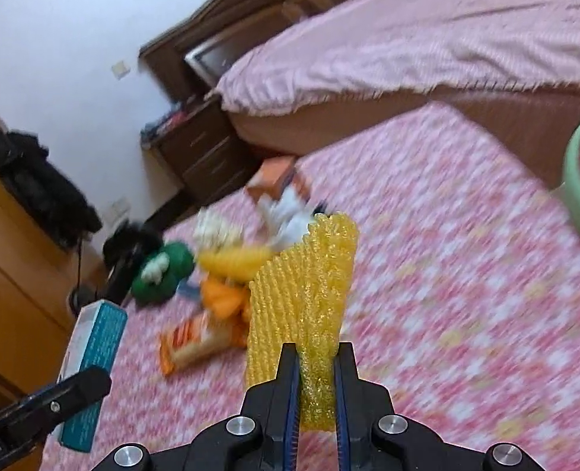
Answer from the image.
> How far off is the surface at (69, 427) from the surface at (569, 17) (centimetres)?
116.3 centimetres
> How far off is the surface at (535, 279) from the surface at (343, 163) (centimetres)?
28.0 centimetres
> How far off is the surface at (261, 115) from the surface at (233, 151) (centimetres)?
42.0 centimetres
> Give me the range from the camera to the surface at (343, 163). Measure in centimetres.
43.0 centimetres
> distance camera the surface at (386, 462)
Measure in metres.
0.062 metres
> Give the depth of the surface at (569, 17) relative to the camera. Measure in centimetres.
61.2 centimetres
